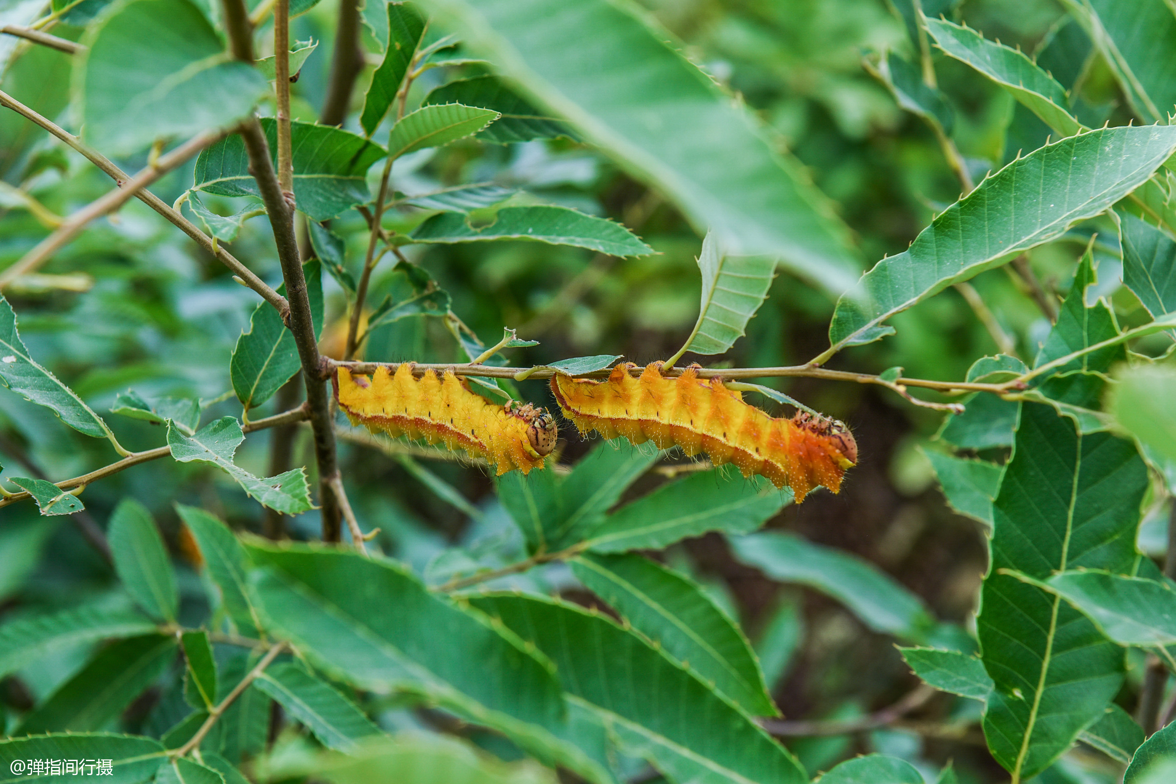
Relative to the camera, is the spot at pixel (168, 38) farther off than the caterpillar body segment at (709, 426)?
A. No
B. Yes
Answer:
A. No
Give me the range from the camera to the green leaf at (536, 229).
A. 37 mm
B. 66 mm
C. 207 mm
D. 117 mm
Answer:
C. 207 mm
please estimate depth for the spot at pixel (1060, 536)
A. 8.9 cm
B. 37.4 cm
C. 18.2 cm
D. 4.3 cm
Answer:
C. 18.2 cm
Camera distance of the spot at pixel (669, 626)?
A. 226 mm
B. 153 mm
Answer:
A. 226 mm
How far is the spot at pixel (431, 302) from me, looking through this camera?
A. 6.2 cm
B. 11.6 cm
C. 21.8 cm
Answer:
C. 21.8 cm
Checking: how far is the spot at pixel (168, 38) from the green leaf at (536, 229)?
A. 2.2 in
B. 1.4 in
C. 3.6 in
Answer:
C. 3.6 in
